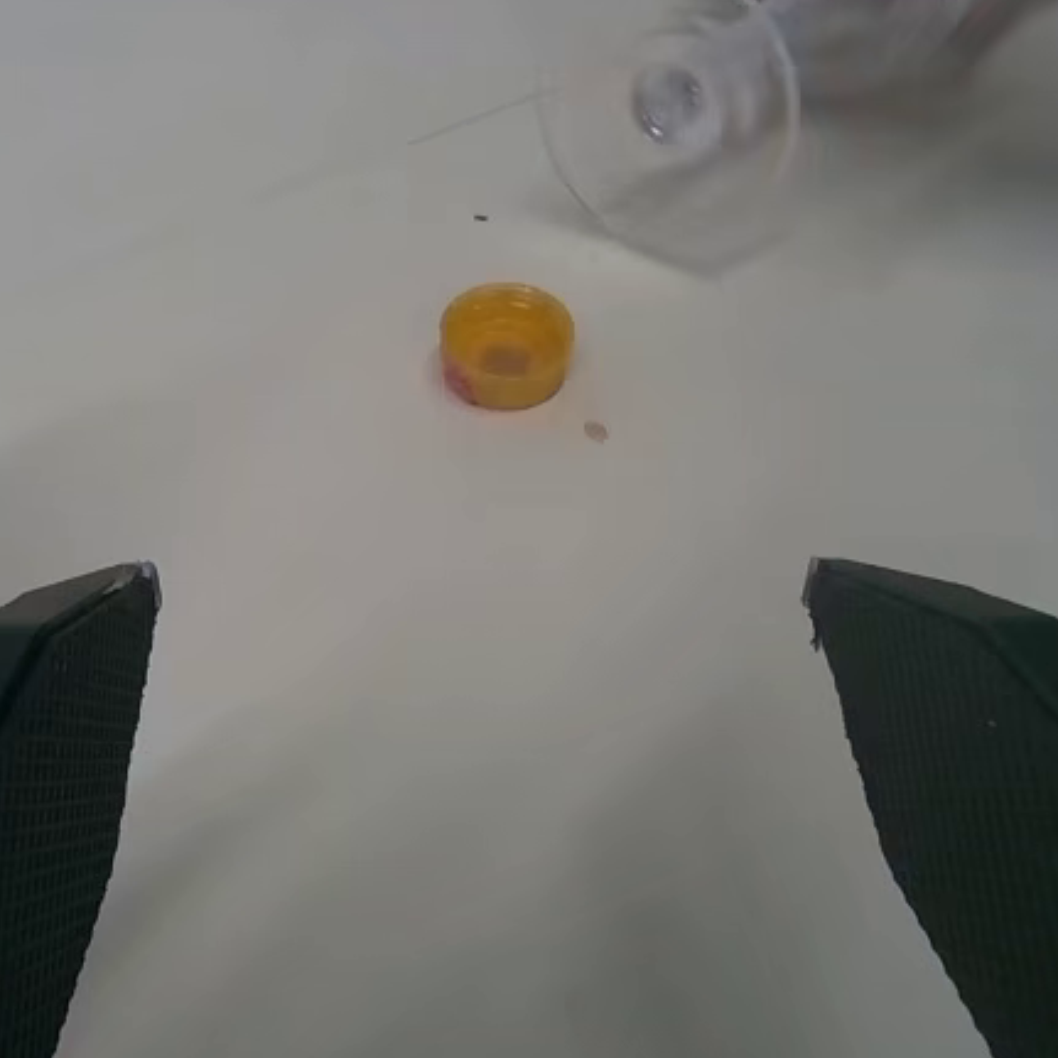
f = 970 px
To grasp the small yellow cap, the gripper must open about 28 millimetres.
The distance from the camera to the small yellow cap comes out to 215 millimetres.
